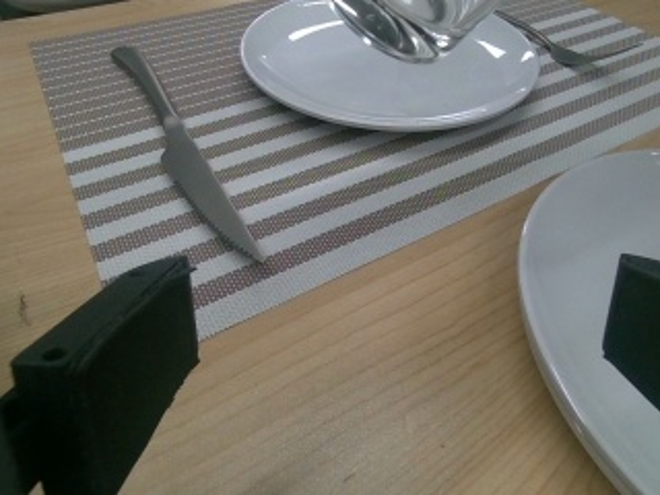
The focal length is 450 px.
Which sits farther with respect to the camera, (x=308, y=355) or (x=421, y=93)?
(x=421, y=93)

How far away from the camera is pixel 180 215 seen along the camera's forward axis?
8.67 inches

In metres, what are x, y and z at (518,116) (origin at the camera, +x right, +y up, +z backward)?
(0.120, 0.083, -0.278)

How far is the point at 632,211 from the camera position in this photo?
21.0 cm

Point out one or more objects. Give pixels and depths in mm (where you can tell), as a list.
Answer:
- knife (186, 163): 238 mm
- fork (568, 56): 330 mm
- glass (409, 25)

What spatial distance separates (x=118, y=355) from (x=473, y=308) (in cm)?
15.0

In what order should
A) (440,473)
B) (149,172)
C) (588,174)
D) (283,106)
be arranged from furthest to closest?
(283,106) > (149,172) > (588,174) > (440,473)

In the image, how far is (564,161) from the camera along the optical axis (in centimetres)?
24.9

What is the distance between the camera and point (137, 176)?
23.9 centimetres

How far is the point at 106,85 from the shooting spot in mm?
299

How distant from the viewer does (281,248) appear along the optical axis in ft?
0.675

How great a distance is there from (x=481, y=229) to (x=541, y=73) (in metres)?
0.175

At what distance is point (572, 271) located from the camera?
186 mm

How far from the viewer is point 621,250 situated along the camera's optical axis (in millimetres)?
199

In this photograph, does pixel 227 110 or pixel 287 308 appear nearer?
pixel 287 308

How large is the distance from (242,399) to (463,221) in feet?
0.430

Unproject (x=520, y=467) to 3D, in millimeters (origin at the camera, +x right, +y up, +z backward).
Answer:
(63, -73, -144)

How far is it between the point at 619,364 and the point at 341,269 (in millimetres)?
120
